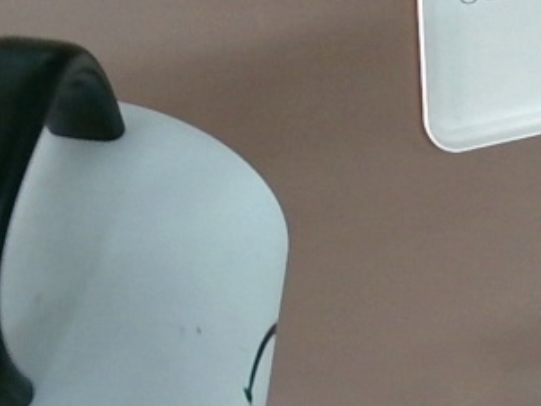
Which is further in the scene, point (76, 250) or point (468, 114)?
point (468, 114)

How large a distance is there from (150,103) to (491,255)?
1.161 ft

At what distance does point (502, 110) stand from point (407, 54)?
0.106 metres

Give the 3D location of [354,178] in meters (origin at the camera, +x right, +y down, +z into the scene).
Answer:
(0.073, -0.020, 0.600)

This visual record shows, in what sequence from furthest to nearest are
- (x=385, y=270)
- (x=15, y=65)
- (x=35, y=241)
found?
(x=385, y=270) > (x=35, y=241) > (x=15, y=65)

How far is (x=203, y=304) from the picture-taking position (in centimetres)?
13.9

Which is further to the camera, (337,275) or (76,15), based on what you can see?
(337,275)

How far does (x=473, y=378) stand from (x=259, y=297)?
2.041 feet

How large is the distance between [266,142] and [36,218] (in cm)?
44.4

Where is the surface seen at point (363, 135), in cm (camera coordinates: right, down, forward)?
(7.9, -5.6, 58.8)

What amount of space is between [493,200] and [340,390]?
23.6cm

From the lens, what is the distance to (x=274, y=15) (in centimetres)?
53.5

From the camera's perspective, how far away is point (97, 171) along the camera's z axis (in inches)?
5.53

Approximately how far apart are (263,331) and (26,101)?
74mm

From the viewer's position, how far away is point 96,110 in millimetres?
135

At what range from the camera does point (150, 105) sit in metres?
0.537

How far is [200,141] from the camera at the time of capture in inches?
6.19

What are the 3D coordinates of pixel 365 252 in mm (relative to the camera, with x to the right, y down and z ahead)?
(86, 45, 629)

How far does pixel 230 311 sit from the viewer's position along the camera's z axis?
0.144 meters

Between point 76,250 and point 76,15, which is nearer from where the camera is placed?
point 76,250

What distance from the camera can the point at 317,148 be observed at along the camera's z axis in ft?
1.909

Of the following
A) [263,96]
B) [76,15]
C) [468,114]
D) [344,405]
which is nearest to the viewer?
[76,15]

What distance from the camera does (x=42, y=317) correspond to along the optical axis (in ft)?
0.400
